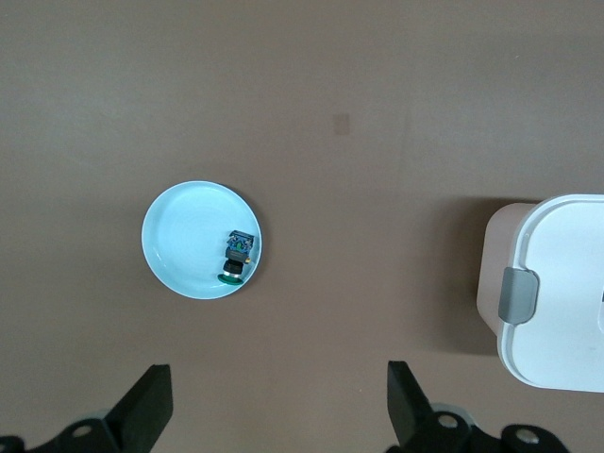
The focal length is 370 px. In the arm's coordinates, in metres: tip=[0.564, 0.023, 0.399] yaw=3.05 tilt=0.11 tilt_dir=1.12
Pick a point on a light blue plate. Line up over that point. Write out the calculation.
Light blue plate: at (190, 222)
Spot straight below the gripper: (308, 220)
Error right in the image: about -0.184 m
Error up in the image: about 0.000 m
Image right, in the arm's axes = (cos(yaw), sin(yaw)) = (cos(3.05), sin(3.05)) = (-0.996, 0.091)
Image up, in the arm's axes = (-sin(yaw), cos(yaw)) = (-0.091, -0.996)
Move = error right * image right + error up * image up = -0.184 * (-0.996, 0.091) + 0.000 * (-0.091, -0.996) = (0.183, -0.017) m
Target = tip + move = (0.564, 0.023) + (0.183, -0.017) = (0.747, 0.006) m
Distance to move = sqrt(0.183^2 + (-0.017)^2) = 0.184 m
Lined up to begin with (within 0.02 m)? 0.184 >= 0.02, so no
